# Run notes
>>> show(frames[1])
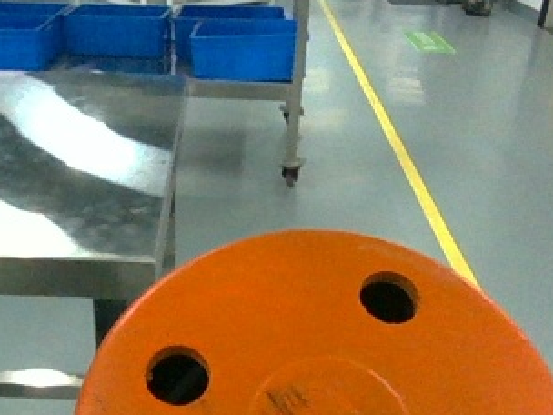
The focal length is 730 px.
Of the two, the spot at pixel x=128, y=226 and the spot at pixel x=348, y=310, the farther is the spot at pixel x=128, y=226.
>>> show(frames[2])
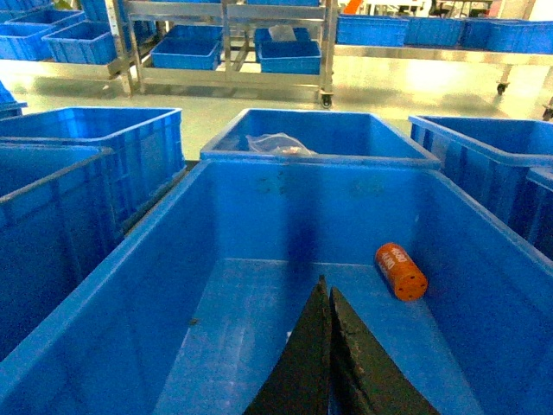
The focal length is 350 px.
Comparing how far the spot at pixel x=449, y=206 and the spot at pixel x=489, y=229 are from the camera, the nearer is the spot at pixel x=489, y=229.
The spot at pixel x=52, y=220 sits 39.2 centimeters from the camera.
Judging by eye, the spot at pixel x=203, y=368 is 35.2 centimeters from the camera.
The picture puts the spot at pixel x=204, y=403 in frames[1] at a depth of 6.4 centimeters.
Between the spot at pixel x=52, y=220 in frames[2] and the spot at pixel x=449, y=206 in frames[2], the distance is 45.1 centimeters.
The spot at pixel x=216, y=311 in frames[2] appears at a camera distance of 42.9 centimeters.
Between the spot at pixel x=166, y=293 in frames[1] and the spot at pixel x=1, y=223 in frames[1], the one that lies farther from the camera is the spot at pixel x=1, y=223 in frames[1].
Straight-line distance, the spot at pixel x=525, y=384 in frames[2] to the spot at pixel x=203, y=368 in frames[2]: 27.9 centimeters.
